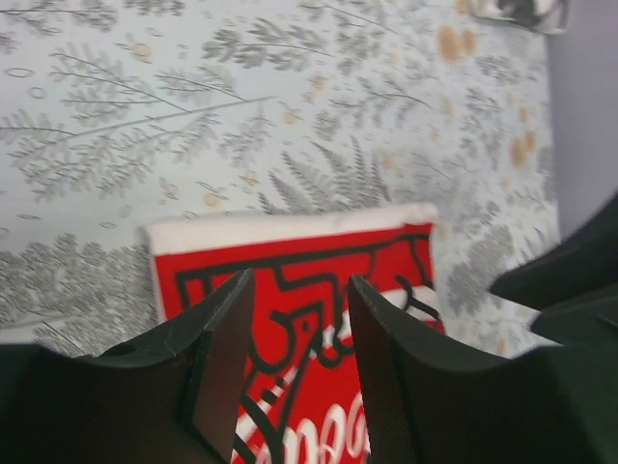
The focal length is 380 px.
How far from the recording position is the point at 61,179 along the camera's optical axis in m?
0.20

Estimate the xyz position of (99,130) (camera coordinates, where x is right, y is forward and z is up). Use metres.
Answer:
(-0.112, 0.209, 0.058)

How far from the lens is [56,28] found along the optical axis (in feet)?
0.64

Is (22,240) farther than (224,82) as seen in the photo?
No

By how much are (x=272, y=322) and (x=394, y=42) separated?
0.907 ft

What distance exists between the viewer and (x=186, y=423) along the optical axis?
68mm

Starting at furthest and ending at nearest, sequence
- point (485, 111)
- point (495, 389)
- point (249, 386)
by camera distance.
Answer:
point (485, 111) > point (249, 386) > point (495, 389)

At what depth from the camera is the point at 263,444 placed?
229 mm

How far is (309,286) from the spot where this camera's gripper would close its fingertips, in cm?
12.1

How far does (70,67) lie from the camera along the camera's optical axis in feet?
0.66

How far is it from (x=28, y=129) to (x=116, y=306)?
10.3 cm

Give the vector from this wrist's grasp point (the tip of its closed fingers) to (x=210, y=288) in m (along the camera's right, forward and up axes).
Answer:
(-0.053, 0.078, -0.014)

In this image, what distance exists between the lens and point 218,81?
0.25 meters

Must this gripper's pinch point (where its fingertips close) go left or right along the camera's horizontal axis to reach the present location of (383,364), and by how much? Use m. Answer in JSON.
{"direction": "right", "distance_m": 0.019}

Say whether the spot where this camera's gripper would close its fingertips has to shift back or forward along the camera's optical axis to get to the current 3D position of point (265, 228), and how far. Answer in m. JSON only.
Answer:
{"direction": "forward", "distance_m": 0.111}

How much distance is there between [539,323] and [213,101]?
0.24 m

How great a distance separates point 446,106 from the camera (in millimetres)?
396

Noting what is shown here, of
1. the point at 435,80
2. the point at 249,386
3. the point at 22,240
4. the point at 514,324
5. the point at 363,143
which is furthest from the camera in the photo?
the point at 514,324

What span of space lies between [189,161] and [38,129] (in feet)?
0.26

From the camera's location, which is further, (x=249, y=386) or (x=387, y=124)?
(x=387, y=124)

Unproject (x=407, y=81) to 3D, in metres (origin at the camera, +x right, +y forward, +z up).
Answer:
(0.101, 0.359, 0.146)

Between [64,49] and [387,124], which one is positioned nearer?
[64,49]

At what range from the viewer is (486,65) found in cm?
44.2

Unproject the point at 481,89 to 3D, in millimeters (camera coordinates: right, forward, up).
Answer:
(209, 436, 169)

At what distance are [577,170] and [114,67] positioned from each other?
0.62m

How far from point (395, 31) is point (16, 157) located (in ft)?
1.04

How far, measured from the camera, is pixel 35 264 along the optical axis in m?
0.19
